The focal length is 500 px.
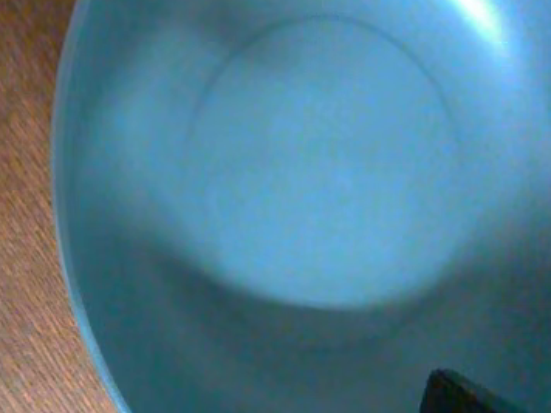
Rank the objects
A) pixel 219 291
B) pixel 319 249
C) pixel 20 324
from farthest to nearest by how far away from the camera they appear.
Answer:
pixel 319 249 → pixel 219 291 → pixel 20 324

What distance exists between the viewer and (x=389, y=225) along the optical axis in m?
0.193

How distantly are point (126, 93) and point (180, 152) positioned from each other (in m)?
0.025

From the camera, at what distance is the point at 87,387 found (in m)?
0.143

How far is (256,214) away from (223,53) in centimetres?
5.3

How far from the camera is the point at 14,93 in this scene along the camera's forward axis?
13.5cm

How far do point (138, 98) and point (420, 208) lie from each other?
11.3cm

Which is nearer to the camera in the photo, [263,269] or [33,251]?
[33,251]

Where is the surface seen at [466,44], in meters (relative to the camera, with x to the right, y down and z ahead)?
(0.068, -0.059, 0.195)

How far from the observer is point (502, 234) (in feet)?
0.652

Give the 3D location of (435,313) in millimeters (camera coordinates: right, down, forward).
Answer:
(58, 40, 194)

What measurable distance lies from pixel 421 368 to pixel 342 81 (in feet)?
0.344

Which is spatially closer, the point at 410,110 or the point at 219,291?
the point at 219,291

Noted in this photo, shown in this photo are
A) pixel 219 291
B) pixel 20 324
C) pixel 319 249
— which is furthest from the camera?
pixel 319 249

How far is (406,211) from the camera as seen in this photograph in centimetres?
19.6

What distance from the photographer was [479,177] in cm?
20.2

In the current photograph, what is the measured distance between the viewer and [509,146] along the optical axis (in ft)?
0.655

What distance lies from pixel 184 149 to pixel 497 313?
5.00 inches

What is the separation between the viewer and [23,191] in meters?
0.136

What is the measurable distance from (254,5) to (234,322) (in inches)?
4.05

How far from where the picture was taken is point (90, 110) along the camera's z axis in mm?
119

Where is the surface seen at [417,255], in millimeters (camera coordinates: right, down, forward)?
(52, 19, 197)

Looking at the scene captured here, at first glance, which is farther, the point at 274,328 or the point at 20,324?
the point at 274,328
